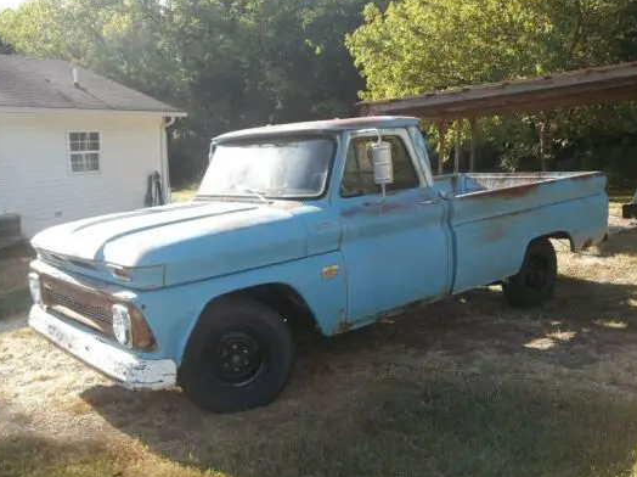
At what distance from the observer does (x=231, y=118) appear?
3432 cm

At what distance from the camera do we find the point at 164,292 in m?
4.11

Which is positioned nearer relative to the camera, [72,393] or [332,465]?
[332,465]

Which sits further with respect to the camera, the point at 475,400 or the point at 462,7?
the point at 462,7

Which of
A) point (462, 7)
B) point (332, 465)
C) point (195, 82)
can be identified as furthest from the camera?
point (195, 82)

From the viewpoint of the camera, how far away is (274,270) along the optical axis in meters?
4.57

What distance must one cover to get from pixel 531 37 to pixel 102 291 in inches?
631

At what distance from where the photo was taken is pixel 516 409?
443 cm

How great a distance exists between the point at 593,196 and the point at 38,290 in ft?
18.8

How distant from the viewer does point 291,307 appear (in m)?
5.01

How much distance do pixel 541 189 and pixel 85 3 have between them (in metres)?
36.0

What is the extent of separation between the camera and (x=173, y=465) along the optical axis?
398 centimetres

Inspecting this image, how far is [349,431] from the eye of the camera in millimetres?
4250

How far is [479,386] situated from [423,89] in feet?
49.8

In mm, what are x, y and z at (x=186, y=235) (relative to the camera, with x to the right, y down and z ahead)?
(-846, -19, 4335)

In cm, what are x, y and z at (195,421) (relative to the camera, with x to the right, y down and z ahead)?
(-84, 125, 459)

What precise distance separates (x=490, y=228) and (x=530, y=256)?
114 cm

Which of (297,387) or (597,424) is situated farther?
(297,387)

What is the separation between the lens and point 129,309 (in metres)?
4.08

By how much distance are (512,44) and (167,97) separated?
20.0 metres

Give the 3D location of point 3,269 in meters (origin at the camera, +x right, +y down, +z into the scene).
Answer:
(-5.19, 0.51, 11.18)

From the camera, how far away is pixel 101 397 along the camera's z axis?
5.13m

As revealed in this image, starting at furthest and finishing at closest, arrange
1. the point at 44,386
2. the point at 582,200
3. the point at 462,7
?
the point at 462,7
the point at 582,200
the point at 44,386
